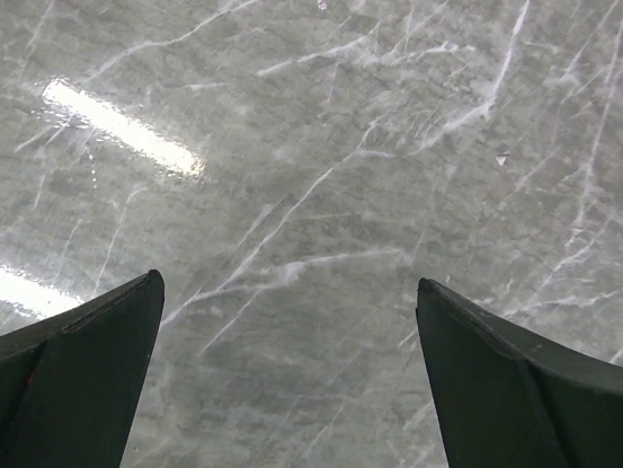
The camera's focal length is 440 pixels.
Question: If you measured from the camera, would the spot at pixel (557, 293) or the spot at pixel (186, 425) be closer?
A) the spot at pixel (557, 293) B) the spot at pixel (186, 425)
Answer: B

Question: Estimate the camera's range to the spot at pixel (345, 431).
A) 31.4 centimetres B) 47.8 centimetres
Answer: A

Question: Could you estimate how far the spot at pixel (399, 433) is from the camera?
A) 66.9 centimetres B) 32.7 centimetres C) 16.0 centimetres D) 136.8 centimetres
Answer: B

